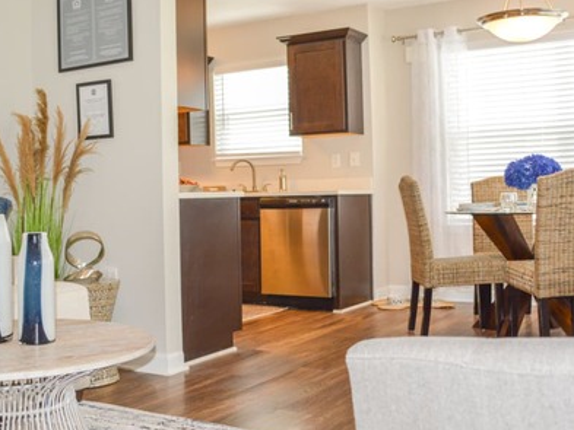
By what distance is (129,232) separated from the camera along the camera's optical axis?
3.95 m

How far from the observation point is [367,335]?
4.83 metres

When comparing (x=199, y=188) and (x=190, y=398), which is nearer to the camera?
(x=190, y=398)

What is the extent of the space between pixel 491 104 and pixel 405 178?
6.27ft

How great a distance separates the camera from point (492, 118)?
606cm

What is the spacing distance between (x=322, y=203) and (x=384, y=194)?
35.9 inches

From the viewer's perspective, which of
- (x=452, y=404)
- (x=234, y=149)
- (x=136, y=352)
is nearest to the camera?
(x=452, y=404)

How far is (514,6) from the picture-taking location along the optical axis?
6.08 metres

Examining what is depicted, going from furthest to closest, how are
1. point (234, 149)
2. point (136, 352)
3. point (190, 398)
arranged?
point (234, 149) > point (190, 398) > point (136, 352)

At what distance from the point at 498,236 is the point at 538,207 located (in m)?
0.75

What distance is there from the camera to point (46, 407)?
1.88m

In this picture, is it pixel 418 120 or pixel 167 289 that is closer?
pixel 167 289

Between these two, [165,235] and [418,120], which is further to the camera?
[418,120]

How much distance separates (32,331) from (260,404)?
1472mm

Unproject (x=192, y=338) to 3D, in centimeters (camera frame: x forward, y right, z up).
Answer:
(397, -50, -65)

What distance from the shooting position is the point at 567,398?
0.97m

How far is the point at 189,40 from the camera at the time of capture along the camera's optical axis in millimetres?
4214

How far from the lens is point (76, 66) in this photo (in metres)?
4.17

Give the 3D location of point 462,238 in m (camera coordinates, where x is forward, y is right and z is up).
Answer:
(6.12, 1.39, -0.18)

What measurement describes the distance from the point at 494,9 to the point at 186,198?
3.47 meters

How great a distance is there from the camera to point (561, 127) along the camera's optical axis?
19.2ft

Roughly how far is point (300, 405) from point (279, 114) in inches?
156

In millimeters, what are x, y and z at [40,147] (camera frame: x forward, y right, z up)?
(3905, -1303, 354)
